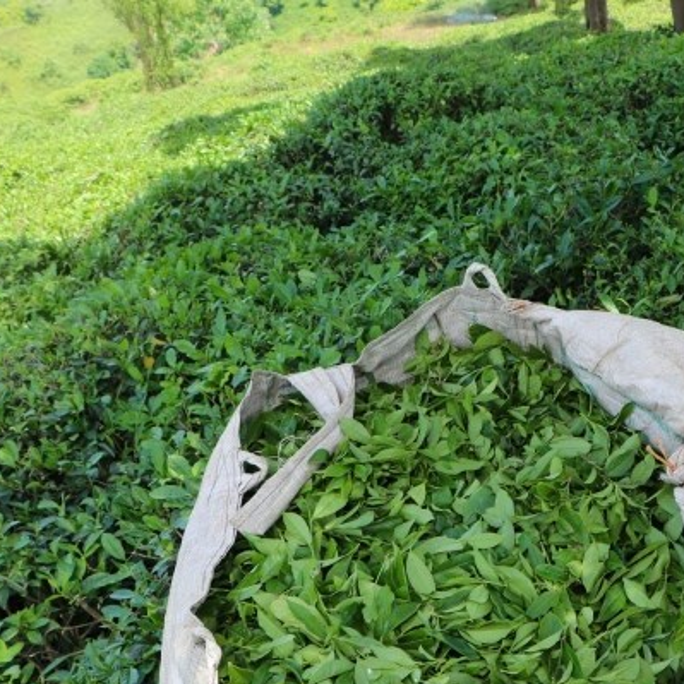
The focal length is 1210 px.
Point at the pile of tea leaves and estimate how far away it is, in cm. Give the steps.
Position in the image: (470, 582)
Opposite edges: (223, 648), (681, 520)
Span in pixels = √((681 - 223)² + (648 - 520)²) = 476 px
True span ≈ 53.6 cm
Distance from the camera = focal length × true span / span in pixels = 1210 × 53.6 / 476 = 136.3 cm
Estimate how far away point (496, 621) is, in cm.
133.0
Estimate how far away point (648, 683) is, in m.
1.26
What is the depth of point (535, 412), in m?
1.62
